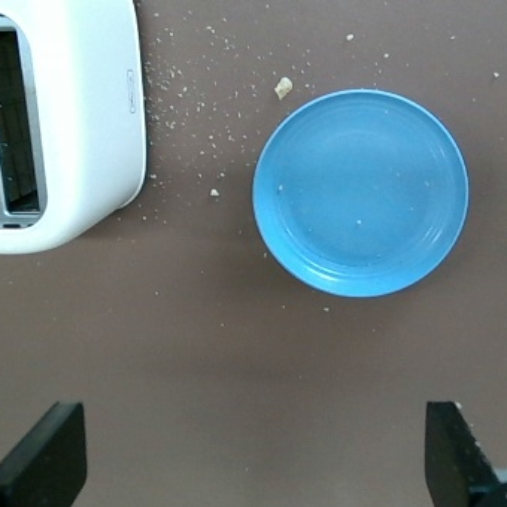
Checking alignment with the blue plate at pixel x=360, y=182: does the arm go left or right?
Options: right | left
right
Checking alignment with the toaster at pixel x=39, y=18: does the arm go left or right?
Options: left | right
left
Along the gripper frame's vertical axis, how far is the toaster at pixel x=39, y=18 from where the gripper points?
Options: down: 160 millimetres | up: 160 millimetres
up: 160 millimetres
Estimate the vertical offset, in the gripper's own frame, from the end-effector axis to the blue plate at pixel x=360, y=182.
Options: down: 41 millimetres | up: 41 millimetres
up: 41 millimetres
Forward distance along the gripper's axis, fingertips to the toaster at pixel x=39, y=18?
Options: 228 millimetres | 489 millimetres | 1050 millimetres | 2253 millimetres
228 millimetres
